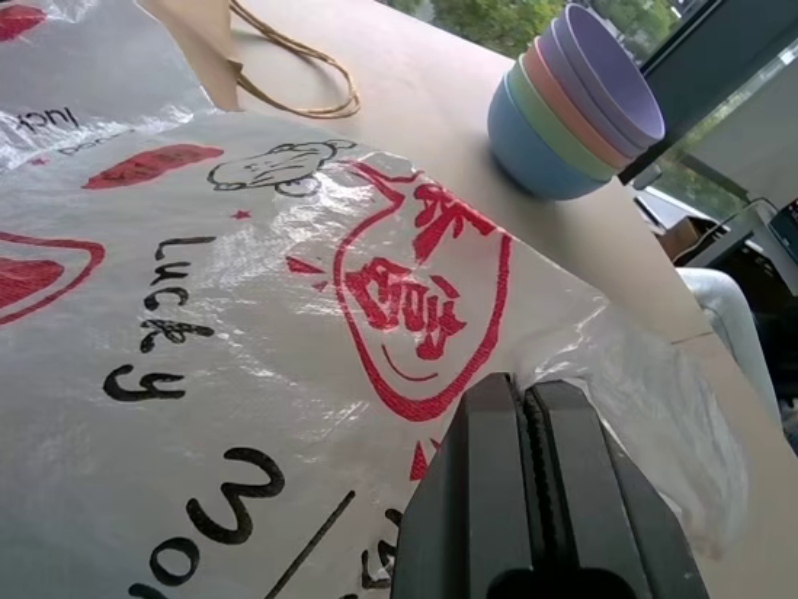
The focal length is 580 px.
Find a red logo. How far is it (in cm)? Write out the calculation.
Position in the image: (146, 166)
Edges: (83, 187), (204, 146)
Size in pixels = sqrt((204 - 83)**2 + (187 - 146)**2) = 128 px
Physical size ~ 3.6 cm
Distance from the camera = focal length * physical size / size in pixels = 580 * 3.6 / 128 = 16.3 cm
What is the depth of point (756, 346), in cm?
84.1
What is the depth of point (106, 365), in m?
0.112
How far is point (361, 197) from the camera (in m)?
0.158
